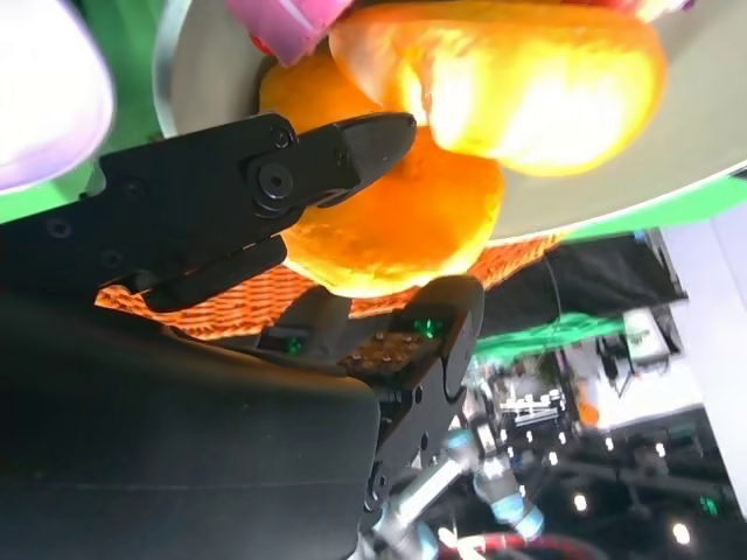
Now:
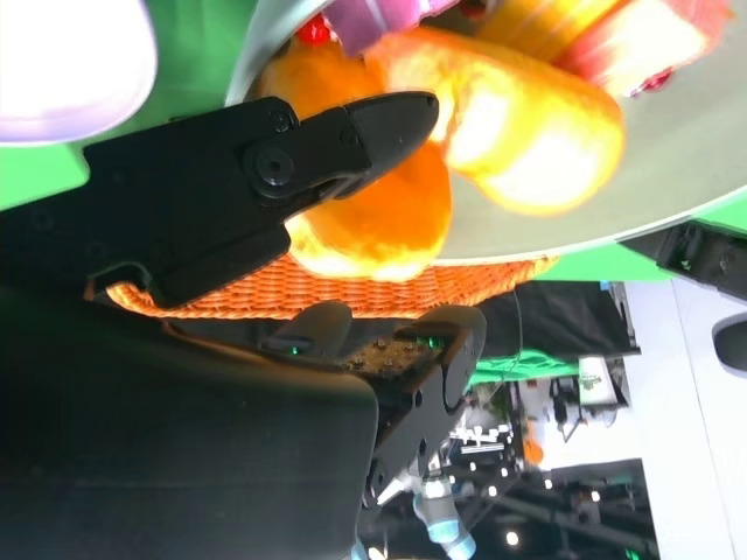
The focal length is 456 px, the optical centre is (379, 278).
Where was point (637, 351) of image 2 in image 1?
[684, 297]
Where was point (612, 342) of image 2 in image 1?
[655, 292]
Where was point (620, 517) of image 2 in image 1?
[689, 465]
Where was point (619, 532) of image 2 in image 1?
[689, 480]
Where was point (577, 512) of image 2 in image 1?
[643, 466]
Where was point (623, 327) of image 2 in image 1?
[665, 274]
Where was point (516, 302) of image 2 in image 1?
[548, 269]
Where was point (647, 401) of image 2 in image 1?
[702, 347]
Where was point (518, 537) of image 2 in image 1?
[586, 500]
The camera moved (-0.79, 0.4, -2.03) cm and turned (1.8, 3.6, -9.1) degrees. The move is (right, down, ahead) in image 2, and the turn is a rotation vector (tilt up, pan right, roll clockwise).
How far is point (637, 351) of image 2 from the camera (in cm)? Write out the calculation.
Same point in image 1: (684, 297)
Lens distortion: small
With the camera's turn undone = (684, 297) rotated by (-1.8, -3.6, 9.1) degrees = (638, 354)
Disparity in y = 354 - 351 = 3 px, too small to triangulate
Depth by eye: about 102.3 cm
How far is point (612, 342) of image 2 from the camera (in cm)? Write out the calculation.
Same point in image 1: (655, 292)
Lens distortion: small
With the camera's turn undone = (655, 292) rotated by (-1.8, -3.6, 9.1) degrees = (612, 345)
Disparity in y = 345 - 342 = 3 px, too small to triangulate
Depth by eye: about 100.3 cm
